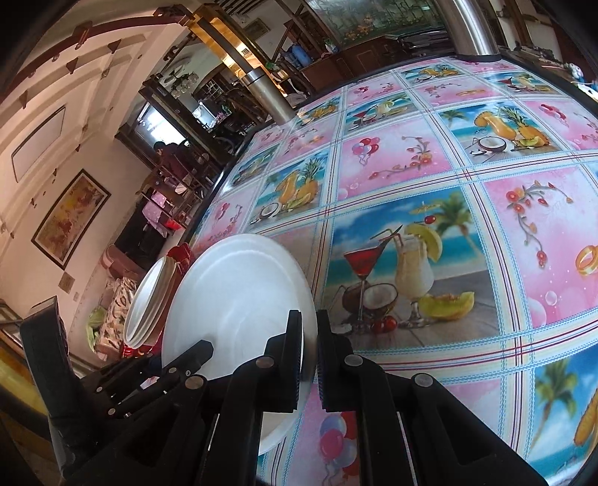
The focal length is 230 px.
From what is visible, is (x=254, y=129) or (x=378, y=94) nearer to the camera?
(x=378, y=94)

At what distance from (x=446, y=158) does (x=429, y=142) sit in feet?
0.127

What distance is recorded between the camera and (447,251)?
0.139m

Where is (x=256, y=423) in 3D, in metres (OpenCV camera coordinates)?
(-0.014, 0.048, 0.053)

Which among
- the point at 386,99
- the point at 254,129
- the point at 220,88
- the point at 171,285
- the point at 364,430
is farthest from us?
the point at 220,88

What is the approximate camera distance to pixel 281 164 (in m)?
0.382

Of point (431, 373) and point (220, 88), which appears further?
point (220, 88)

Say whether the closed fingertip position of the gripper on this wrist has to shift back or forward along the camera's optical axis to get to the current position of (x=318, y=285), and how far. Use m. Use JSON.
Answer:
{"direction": "forward", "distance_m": 0.061}

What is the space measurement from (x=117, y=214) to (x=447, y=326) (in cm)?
518.7

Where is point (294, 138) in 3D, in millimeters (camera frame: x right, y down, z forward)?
(-23, -252, 443)

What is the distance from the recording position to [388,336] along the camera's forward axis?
0.433 feet

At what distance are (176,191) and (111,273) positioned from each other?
2329mm

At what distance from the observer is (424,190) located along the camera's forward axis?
0.180 meters

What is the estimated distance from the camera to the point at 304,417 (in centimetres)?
12.6

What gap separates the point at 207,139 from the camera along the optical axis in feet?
12.137

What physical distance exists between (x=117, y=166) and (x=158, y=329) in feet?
17.910

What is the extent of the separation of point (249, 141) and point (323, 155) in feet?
1.524

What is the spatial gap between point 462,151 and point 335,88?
0.537 metres

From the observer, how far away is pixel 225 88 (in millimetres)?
4553

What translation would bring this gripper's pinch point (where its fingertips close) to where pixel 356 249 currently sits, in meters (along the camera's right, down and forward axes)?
(0.042, -0.043, 0.060)

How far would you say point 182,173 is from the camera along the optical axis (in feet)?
8.564

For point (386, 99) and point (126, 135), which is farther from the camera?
point (126, 135)

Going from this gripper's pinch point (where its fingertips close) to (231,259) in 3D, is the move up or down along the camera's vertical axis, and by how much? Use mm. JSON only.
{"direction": "up", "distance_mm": 35}

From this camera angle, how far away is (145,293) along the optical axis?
303mm

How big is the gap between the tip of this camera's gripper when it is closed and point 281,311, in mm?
44

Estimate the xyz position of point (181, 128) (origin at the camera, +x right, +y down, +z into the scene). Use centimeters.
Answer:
(-235.2, -244.5, 341.0)

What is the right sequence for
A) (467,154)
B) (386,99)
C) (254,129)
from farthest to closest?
(254,129) > (386,99) > (467,154)
